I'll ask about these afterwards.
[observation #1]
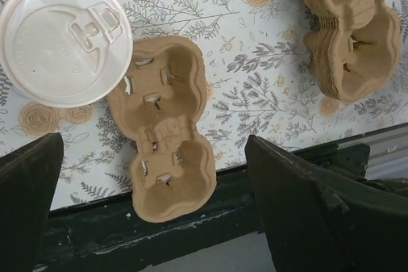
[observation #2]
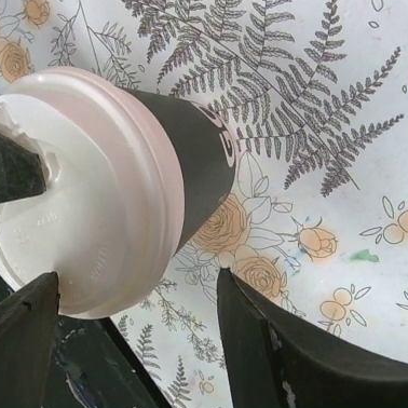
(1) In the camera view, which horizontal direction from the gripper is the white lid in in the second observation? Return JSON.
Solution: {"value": "left"}
